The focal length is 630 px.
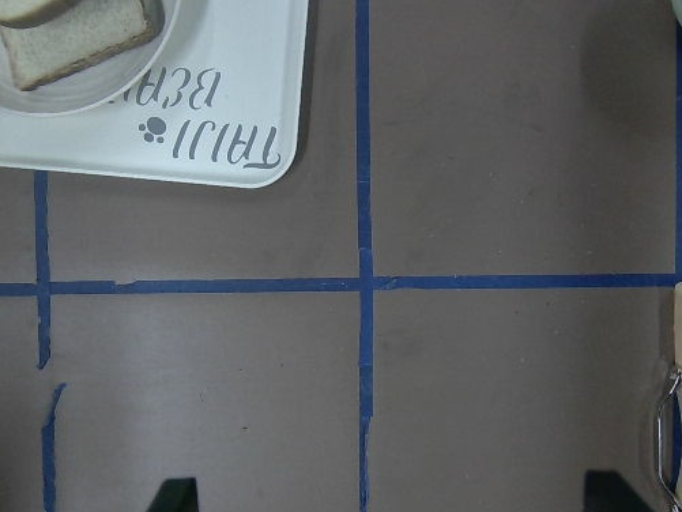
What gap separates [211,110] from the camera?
47.3 cm

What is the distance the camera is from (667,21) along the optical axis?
0.466m

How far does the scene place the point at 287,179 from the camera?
18.68 inches

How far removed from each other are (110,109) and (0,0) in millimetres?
98

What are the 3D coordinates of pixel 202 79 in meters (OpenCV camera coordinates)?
(-0.103, -0.131, 0.472)

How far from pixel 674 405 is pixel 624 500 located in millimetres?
403

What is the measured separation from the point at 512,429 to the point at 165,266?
11.42 inches

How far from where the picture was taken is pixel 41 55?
45.2 centimetres

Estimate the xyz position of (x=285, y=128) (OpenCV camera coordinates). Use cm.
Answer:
(-4.2, -9.5, 47.1)

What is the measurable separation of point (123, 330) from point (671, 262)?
0.414m

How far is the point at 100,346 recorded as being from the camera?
477mm

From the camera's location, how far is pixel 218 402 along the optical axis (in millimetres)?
480

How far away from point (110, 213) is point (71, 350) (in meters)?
0.108

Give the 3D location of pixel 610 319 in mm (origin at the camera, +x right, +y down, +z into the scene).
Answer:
(202, 48, 475)

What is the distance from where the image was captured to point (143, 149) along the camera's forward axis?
47.4cm

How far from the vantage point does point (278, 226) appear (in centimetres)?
47.6

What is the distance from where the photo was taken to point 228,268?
477mm

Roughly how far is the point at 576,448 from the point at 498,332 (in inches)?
4.19
